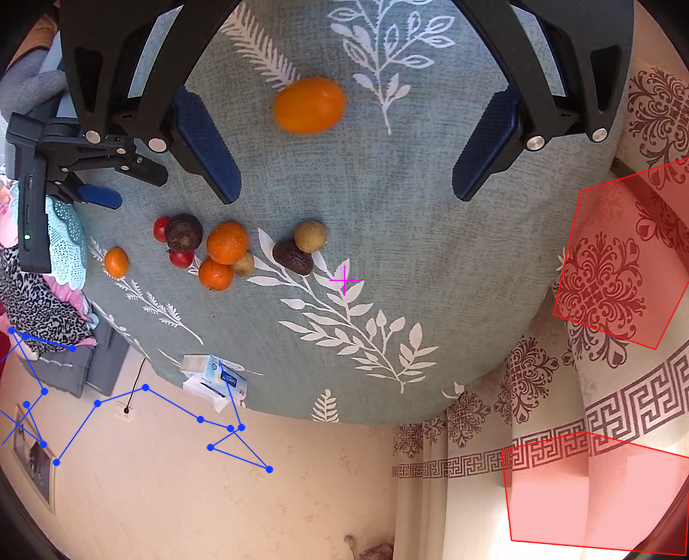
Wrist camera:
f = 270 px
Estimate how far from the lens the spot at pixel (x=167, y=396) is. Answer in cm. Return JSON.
{"answer_cm": 112.6}
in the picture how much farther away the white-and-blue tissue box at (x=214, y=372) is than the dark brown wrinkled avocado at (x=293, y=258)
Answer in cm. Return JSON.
{"answer_cm": 22.3}
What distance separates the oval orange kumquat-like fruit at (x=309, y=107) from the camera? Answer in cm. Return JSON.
{"answer_cm": 12.6}
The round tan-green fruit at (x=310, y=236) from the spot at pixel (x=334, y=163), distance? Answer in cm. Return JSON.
{"answer_cm": 5.9}
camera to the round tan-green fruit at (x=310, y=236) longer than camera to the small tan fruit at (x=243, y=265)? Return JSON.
{"answer": false}
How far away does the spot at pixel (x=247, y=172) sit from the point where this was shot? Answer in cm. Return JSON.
{"answer_cm": 18.6}
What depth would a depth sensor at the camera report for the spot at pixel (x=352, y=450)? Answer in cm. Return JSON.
{"answer_cm": 102.0}
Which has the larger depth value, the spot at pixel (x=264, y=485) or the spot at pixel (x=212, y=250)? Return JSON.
{"answer": "spot at pixel (x=264, y=485)"}
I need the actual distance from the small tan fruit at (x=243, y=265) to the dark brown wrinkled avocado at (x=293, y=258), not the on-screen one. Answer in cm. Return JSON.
{"answer_cm": 6.1}
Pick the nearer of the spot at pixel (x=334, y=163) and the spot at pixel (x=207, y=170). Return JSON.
{"answer": "spot at pixel (x=207, y=170)"}
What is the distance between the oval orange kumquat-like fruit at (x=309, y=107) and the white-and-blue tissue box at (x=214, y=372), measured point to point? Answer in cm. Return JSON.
{"answer_cm": 47.9}
